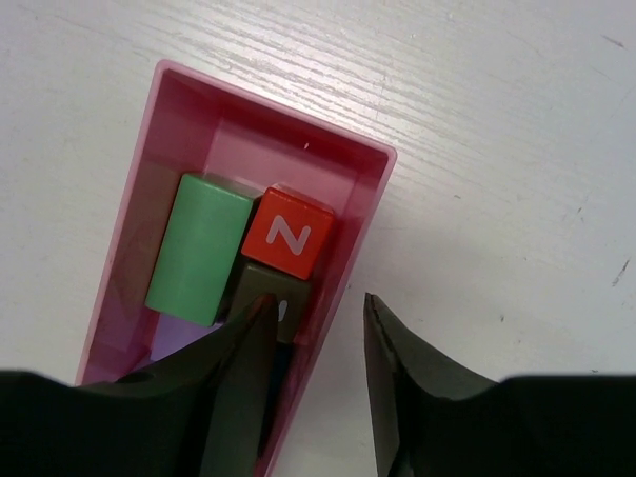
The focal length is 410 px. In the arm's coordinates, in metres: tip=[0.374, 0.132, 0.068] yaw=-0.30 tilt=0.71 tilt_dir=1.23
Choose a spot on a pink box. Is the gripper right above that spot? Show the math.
Pink box: at (204, 125)
Where the gripper would land: (319, 304)
Gap right in the picture ~ -0.048 m
Gap up in the picture ~ 0.066 m
Picture right, in the arm's axes = (cos(yaw), sin(yaw)) = (cos(-0.30), sin(-0.30)) = (0.955, -0.296)
Picture up, in the arm's axes = (-sin(yaw), cos(yaw)) = (0.296, 0.955)
Move = gap right * picture right + gap up * picture up = -0.048 * (0.955, -0.296) + 0.066 * (0.296, 0.955) = (-0.026, 0.077) m
Target = tip + move = (0.374, 0.132) + (-0.026, 0.077) = (0.348, 0.209) m
Length of the move = sqrt((-0.026)**2 + 0.077**2) = 0.081 m
Lined up (within 0.02 m)? 0.081 >= 0.02, so no
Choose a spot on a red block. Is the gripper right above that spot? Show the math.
Red block: at (289, 232)
Where the gripper would land: (319, 304)
Gap right in the picture ~ -0.013 m
Gap up in the picture ~ 0.024 m
Picture right, in the arm's axes = (cos(yaw), sin(yaw)) = (cos(-0.30), sin(-0.30)) = (0.955, -0.296)
Picture up, in the arm's axes = (-sin(yaw), cos(yaw)) = (0.296, 0.955)
Move = gap right * picture right + gap up * picture up = -0.013 * (0.955, -0.296) + 0.024 * (0.296, 0.955) = (-0.005, 0.027) m
Target = tip + move = (0.374, 0.132) + (-0.005, 0.027) = (0.369, 0.159) m
Length of the move = sqrt((-0.005)**2 + 0.027**2) = 0.027 m
Lined up (within 0.02 m)? 0.027 >= 0.02, so no
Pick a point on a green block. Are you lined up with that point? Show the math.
Green block: at (212, 210)
Where the gripper would land: (319, 304)
Gap right in the picture ~ -0.043 m
Gap up in the picture ~ 0.033 m
Picture right, in the arm's axes = (cos(yaw), sin(yaw)) = (cos(-0.30), sin(-0.30)) = (0.955, -0.296)
Picture up, in the arm's axes = (-sin(yaw), cos(yaw)) = (0.296, 0.955)
Move = gap right * picture right + gap up * picture up = -0.043 * (0.955, -0.296) + 0.033 * (0.296, 0.955) = (-0.031, 0.044) m
Target = tip + move = (0.374, 0.132) + (-0.031, 0.044) = (0.343, 0.176) m
Length of the move = sqrt((-0.031)**2 + 0.044**2) = 0.054 m
Lined up (within 0.02 m)? 0.054 >= 0.02, so no
